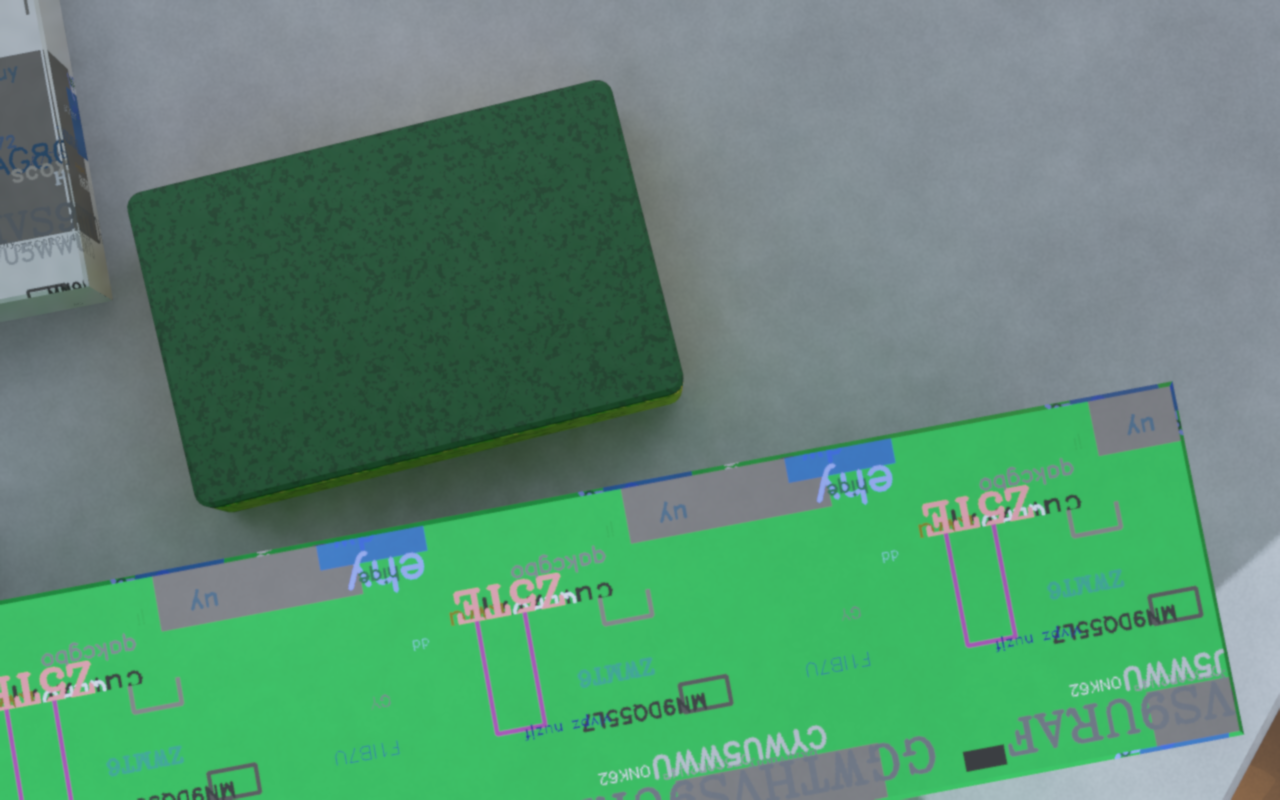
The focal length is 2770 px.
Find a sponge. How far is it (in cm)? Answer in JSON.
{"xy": [405, 298], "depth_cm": 56.9}
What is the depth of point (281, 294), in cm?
57.0
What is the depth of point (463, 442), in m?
0.568
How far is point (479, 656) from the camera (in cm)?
43.2
